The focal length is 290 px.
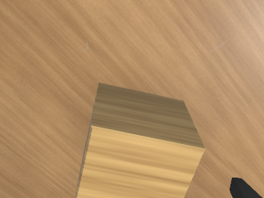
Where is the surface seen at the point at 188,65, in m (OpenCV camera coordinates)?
(0.022, -0.013, 0.116)

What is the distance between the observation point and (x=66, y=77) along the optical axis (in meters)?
0.12

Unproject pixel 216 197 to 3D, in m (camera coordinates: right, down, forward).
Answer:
(0.041, 0.049, 0.145)

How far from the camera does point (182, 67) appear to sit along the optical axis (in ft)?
0.38

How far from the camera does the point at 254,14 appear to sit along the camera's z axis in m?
0.11

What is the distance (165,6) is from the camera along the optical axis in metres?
0.11

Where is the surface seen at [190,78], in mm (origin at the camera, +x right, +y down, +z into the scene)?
(23, -8, 118)

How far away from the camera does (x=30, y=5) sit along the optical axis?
4.10 inches

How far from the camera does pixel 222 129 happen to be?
0.423 feet

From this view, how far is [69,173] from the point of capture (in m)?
0.14

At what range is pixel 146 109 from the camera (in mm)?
105

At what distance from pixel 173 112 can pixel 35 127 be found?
0.198 ft

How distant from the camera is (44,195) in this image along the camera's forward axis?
0.14 metres
